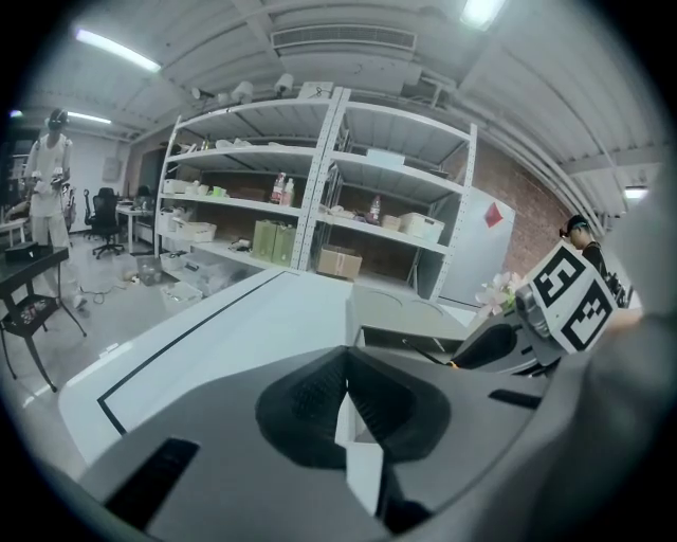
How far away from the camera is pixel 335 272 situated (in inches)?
42.29

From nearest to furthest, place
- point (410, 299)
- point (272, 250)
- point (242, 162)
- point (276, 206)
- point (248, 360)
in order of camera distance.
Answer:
point (248, 360) → point (410, 299) → point (276, 206) → point (272, 250) → point (242, 162)

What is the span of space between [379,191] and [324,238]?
2.390 ft

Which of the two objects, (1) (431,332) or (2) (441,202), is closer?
(1) (431,332)

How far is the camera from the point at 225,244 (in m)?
1.34

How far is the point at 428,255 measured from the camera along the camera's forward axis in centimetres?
128.3

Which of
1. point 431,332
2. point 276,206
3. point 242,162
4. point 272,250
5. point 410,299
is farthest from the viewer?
point 242,162

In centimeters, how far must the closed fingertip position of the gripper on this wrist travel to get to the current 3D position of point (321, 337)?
15.3

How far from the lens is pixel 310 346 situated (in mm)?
219

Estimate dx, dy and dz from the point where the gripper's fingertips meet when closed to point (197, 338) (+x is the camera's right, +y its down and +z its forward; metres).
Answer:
(-0.199, 0.037, 0.051)

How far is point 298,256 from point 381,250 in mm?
908

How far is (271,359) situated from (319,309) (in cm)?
16.3

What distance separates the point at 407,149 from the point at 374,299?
159.8 cm

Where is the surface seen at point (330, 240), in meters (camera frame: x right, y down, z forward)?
(-0.108, -0.310, 1.650)

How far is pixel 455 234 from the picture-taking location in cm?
89.8

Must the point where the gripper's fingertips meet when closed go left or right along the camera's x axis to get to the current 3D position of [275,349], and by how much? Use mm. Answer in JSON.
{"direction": "left", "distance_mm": 96}

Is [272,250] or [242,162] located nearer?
[272,250]

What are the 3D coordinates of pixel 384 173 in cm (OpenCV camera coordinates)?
(29.5, -66.0, 96.6)

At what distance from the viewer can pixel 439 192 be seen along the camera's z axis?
982 mm

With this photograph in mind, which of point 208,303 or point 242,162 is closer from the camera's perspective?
point 208,303

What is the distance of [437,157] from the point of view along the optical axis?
1175 mm

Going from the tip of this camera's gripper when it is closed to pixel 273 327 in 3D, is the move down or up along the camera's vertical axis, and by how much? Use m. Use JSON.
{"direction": "down", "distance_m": 0.038}

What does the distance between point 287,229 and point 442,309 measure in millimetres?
1020

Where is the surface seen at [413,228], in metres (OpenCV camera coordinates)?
(0.463, -0.272, 0.958)

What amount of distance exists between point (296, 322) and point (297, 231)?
0.86 metres

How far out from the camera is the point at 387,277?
156.0 centimetres

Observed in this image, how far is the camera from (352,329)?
253 mm
